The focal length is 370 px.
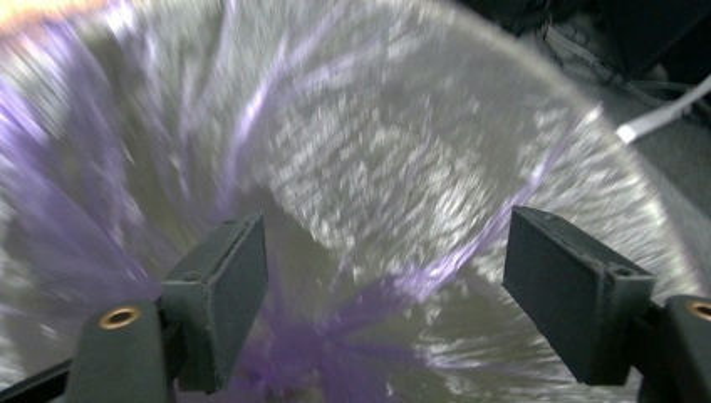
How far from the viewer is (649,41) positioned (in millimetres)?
1347

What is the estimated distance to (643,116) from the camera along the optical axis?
1476 millimetres

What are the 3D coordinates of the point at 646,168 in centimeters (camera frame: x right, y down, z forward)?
(112.4, -12.6, 139.4)

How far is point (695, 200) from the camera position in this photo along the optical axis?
1364 millimetres

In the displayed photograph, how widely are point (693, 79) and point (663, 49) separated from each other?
361 millimetres

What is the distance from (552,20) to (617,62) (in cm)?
35.5

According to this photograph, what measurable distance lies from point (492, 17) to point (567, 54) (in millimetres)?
405

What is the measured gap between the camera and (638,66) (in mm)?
1395

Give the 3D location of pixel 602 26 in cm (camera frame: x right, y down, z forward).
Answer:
(120.1, -84.9, 175.0)

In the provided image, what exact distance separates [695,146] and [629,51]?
496 mm

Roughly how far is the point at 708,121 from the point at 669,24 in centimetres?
60.7

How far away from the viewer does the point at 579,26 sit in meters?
1.723

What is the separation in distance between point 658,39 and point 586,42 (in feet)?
1.299

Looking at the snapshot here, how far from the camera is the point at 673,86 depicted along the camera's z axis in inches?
61.12

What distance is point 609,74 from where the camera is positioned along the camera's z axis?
1619 mm

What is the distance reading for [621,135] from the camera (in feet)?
4.617

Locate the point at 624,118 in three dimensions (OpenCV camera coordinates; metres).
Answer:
(1.119, -0.344, 1.499)

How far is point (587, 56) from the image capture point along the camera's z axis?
5.369 ft
